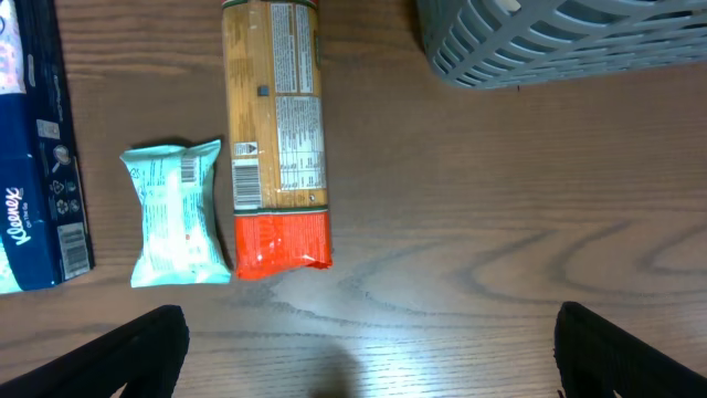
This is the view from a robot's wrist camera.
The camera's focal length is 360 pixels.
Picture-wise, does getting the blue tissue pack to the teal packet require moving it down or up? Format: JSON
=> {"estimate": "up"}
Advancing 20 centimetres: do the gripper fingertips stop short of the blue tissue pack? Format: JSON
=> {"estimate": false}
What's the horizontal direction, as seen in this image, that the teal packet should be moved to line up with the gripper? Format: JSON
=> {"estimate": "right"}
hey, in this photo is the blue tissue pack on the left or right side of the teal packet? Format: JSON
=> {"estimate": "left"}
